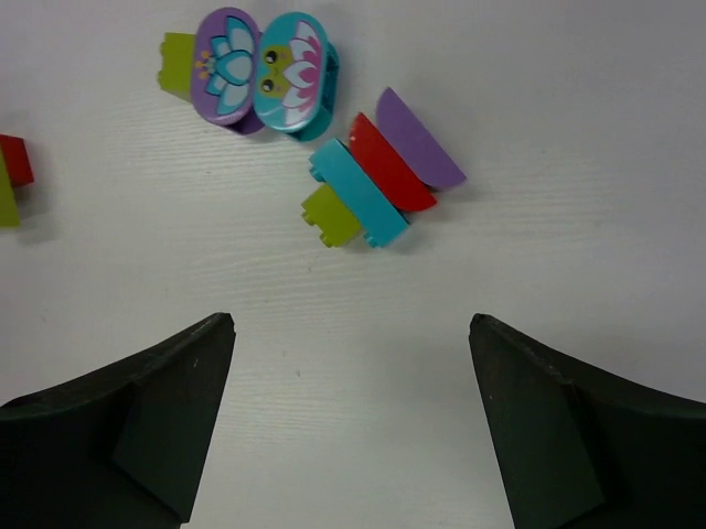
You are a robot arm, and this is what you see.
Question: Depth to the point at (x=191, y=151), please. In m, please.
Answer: ~0.278 m

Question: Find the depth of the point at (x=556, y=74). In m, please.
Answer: ~0.236 m

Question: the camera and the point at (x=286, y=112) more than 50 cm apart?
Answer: no

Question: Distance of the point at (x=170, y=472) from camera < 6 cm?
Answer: no

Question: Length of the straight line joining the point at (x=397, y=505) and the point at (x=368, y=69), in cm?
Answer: ~27.1 cm

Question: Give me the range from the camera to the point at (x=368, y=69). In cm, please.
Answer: ~25.3 cm

